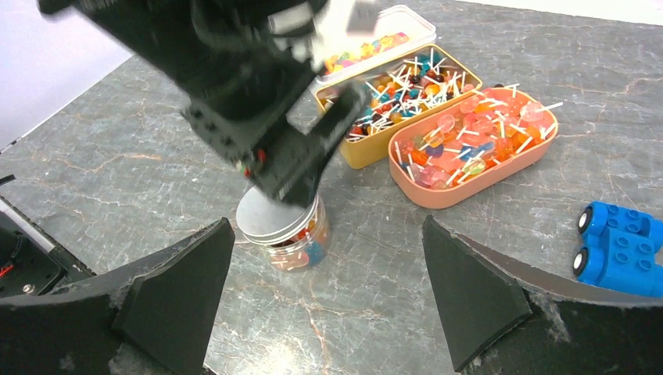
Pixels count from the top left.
Point (646, 184) has a depth from the camera of 14.2 inches.
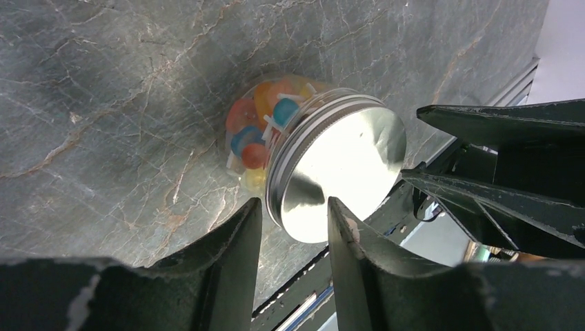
Point (101, 136) has a depth from the camera of 5.3 inches.
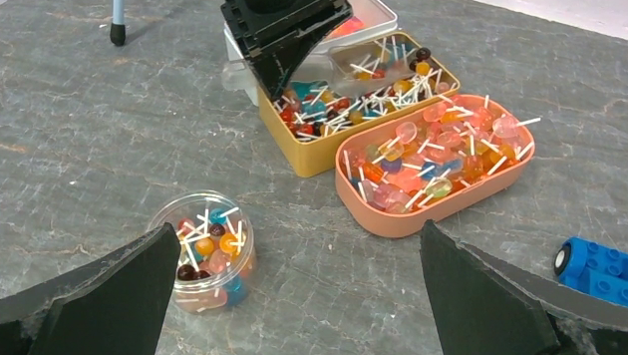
Point (68, 83) has a depth from the camera of 20.7 inches.
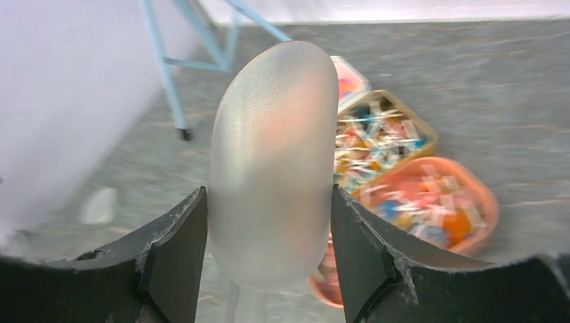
Point (276, 92) has a depth from the camera of 5.1 inches.
